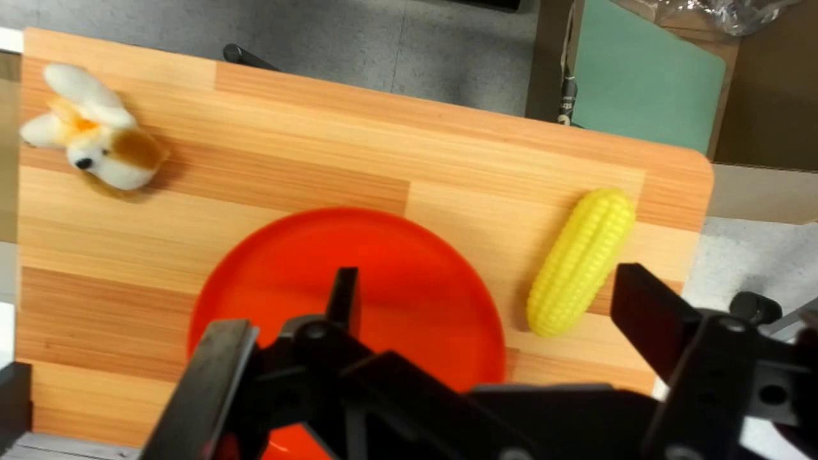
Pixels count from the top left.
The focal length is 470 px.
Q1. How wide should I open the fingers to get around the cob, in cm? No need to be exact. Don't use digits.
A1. three centimetres

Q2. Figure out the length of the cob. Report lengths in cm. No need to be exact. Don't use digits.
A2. ten centimetres

